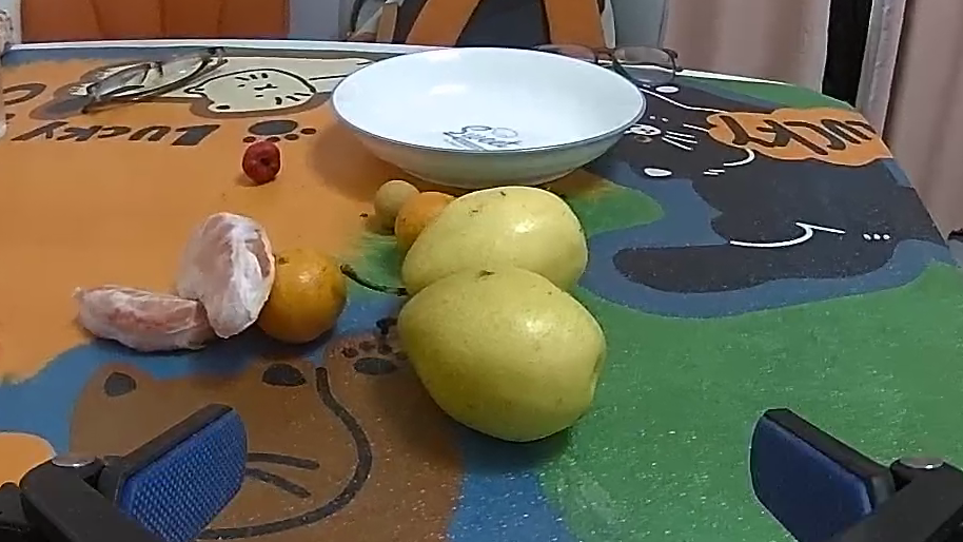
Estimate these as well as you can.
Question: Which side of the yellow pear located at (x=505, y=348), right or left in the camera view, faces away from the small red fruit located at (x=259, y=162)?
A. left B. right
Answer: B.

Question: Going to the yellow pear after the small red fruit located at (x=259, y=162), would the gripper head left or right?
A. right B. left
Answer: A.

Question: If a photographer sorted just the yellow pear and the small red fruit located at (x=259, y=162) into near and far layers, would the small red fruit located at (x=259, y=162) go in the background or the foreground?
A. the foreground B. the background
Answer: B.

Question: A laser rangefinder at the camera fires one pulse that strikes both the small red fruit located at (x=259, y=162) and the yellow pear. Does the reflection off the small red fruit located at (x=259, y=162) come back later?
A. yes B. no
Answer: A.

